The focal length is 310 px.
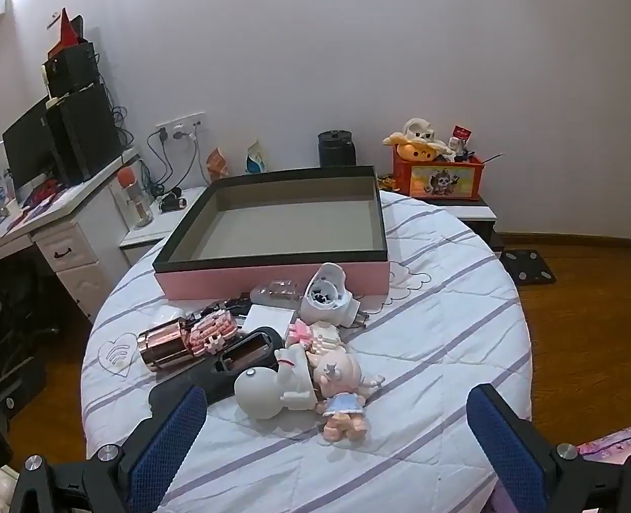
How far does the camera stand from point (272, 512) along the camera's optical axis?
17.1cm

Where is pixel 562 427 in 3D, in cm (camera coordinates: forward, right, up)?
(69.1, 84.9, -55.4)

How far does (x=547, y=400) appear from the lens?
31.02 inches

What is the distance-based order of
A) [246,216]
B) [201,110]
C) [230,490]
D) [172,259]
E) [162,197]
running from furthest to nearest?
1. [162,197]
2. [201,110]
3. [246,216]
4. [172,259]
5. [230,490]

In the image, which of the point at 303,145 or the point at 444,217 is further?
the point at 303,145

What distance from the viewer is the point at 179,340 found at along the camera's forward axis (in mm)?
277

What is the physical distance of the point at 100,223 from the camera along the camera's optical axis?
992 millimetres

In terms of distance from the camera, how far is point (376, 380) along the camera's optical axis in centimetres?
24.6

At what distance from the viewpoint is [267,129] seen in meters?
1.223

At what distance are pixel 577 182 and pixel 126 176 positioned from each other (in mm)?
2136

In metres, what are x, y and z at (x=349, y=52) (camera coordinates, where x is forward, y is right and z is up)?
(1.016, 0.114, 0.797)

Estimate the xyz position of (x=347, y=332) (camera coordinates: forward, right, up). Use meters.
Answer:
(0.306, 0.032, -0.076)

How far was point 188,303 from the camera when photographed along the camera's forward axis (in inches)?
14.52

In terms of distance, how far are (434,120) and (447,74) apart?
0.217 meters

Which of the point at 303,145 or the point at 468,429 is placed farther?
the point at 303,145

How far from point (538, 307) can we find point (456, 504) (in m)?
1.310

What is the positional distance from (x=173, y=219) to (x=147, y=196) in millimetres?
294

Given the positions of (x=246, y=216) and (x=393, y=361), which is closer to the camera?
(x=393, y=361)

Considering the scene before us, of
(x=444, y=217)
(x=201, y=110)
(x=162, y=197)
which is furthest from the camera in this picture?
(x=162, y=197)

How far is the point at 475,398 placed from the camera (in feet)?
0.304

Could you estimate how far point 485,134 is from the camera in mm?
1162

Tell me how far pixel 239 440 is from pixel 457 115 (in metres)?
1.353

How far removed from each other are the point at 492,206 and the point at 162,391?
1570mm
